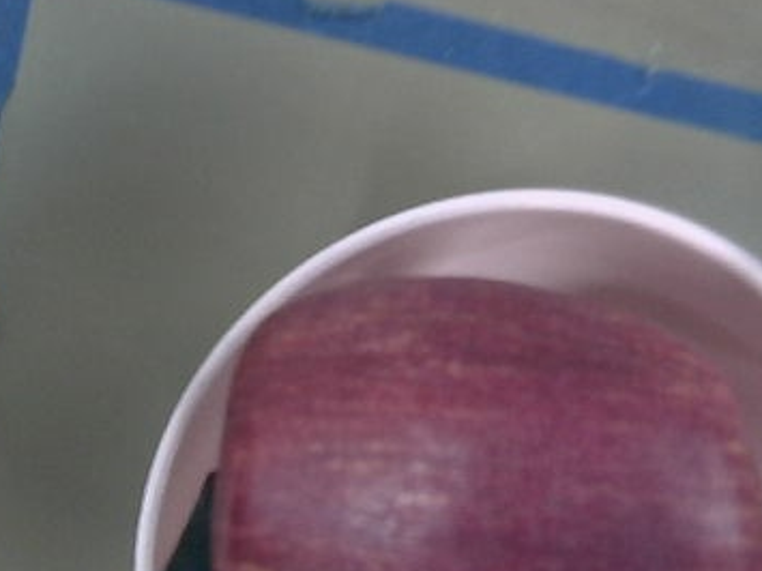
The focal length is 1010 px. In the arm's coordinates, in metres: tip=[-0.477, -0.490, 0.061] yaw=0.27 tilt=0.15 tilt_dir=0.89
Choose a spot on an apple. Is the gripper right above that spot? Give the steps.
Apple: pixel (496, 563)
Where the gripper would land: (473, 523)
Error right in the image ≈ -0.005 m (as if seen from straight overhead; perspective puts the point's pixel right of the landing spot)
Error up in the image ≈ 0.013 m (as if seen from straight overhead; perspective puts the point's pixel below the landing spot)
Image right, in the arm's axes = (cos(yaw), sin(yaw)) = (cos(0.27), sin(0.27)) = (0.964, 0.267)
Image up, in the arm's axes = (-sin(yaw), cos(yaw)) = (-0.267, 0.964)
Move = error right × image right + error up × image up = -0.005 × (0.964, 0.267) + 0.013 × (-0.267, 0.964) = (-0.008, 0.011) m
Goal = tip + move = (-0.477, -0.490) + (-0.008, 0.011) = (-0.485, -0.479) m
Length of the move = √((-0.008)² + 0.011²) = 0.014 m
Lined up (within 0.02 m)? 0.014 < 0.02, so yes
